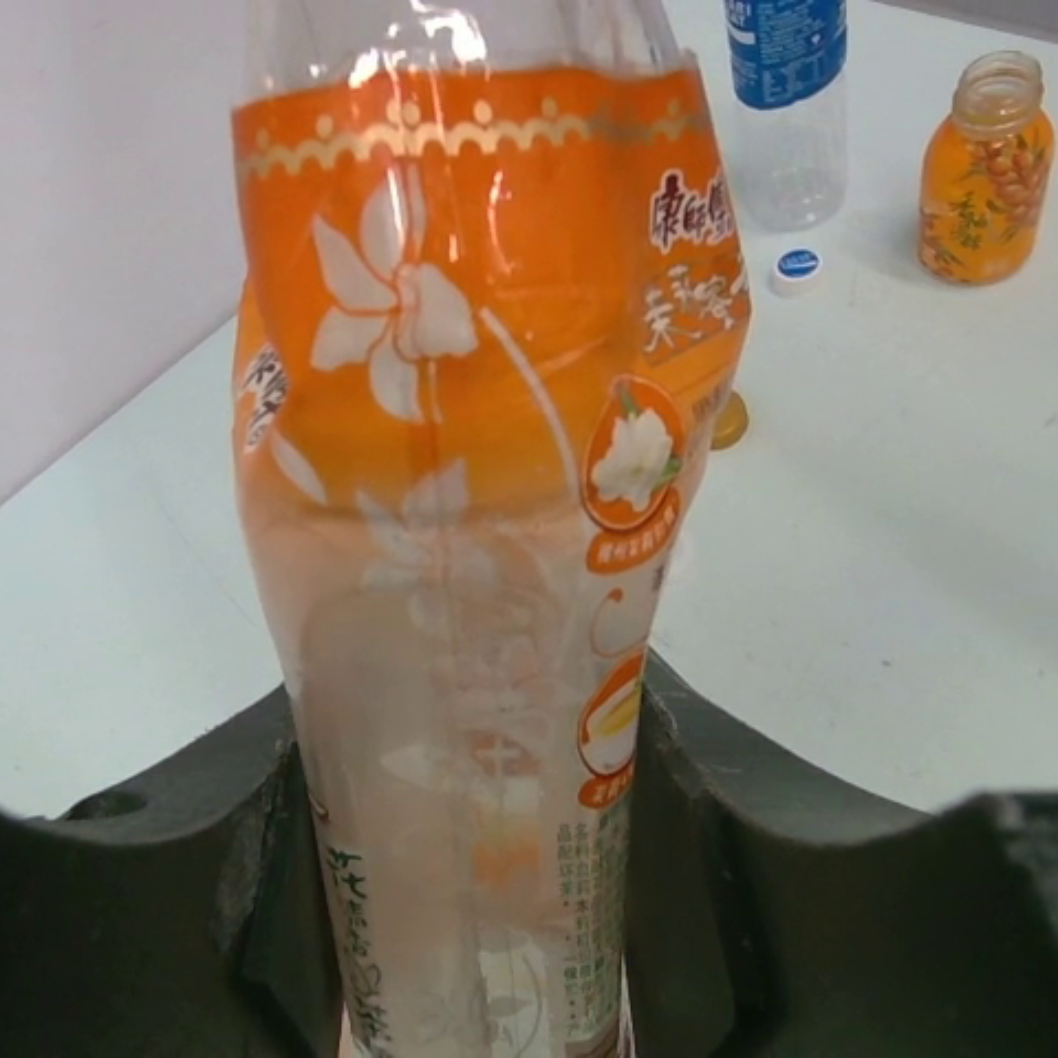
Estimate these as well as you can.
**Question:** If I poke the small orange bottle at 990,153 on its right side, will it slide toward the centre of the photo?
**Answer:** yes

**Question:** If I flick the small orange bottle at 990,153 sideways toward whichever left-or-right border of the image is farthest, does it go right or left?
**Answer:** left

